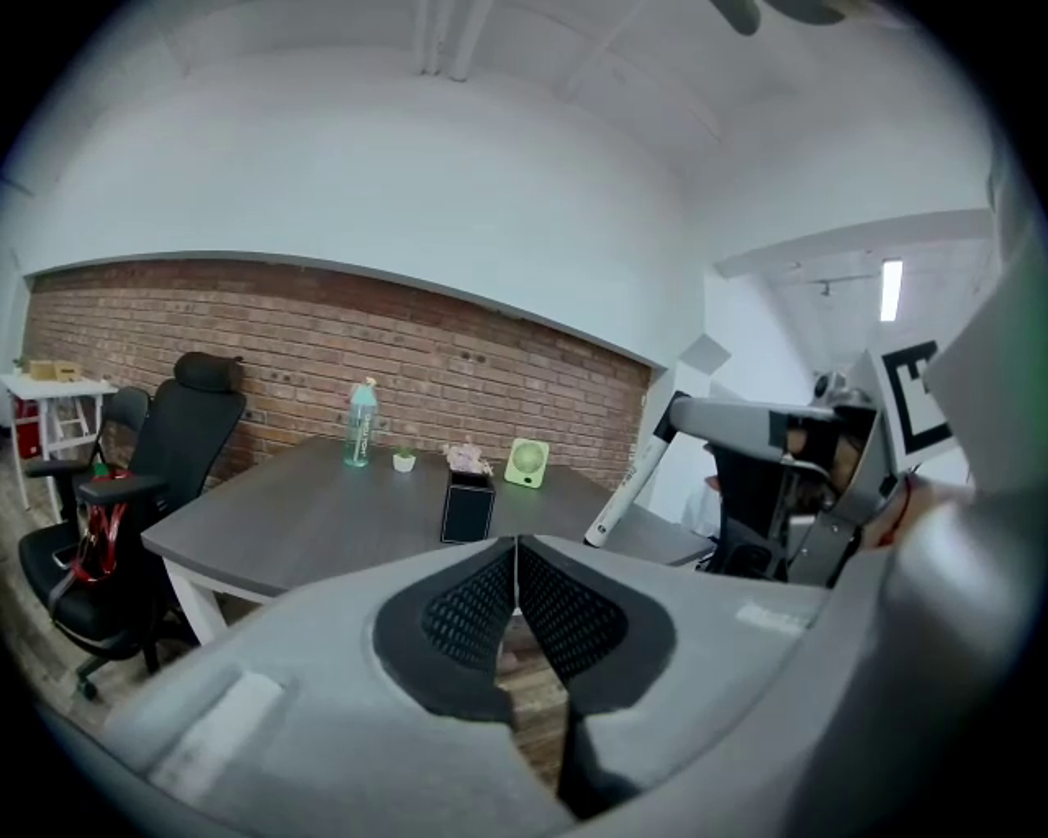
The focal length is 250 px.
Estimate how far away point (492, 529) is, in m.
0.527
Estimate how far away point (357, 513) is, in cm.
44.6
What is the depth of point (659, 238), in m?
1.284
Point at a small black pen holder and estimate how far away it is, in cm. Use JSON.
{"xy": [470, 493], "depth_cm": 44.2}
